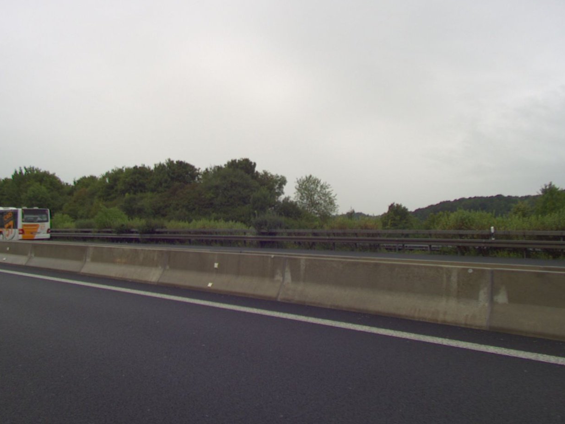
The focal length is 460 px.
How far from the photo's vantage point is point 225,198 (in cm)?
6667

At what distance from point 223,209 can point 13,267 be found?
5050cm

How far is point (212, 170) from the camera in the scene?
78.2 meters

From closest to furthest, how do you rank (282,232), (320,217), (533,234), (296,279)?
(296,279) → (533,234) → (282,232) → (320,217)

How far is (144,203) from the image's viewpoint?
7430cm

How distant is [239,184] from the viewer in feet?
223

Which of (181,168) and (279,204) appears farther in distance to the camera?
(181,168)

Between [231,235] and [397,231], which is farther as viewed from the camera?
[231,235]

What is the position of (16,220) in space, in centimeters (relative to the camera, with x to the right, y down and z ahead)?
(-2056, 64, 3393)

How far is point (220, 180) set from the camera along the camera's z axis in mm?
68854

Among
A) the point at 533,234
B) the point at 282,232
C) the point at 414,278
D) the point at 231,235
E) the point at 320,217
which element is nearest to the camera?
the point at 414,278

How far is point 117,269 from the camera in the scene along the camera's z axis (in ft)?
38.1

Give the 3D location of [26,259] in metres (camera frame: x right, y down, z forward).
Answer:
(-8.64, 1.56, 14.83)

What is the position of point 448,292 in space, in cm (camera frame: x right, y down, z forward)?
(237, 112, 681)

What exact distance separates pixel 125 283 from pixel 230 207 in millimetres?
55083

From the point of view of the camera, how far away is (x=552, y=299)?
239 inches

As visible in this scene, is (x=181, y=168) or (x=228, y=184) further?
(x=181, y=168)

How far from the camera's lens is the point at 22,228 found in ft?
109

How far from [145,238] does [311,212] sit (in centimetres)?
4508

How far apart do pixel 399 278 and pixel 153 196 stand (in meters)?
72.2

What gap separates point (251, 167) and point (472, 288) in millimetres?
68590

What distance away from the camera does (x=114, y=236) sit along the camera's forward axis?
37885 mm

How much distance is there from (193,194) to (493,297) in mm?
66945
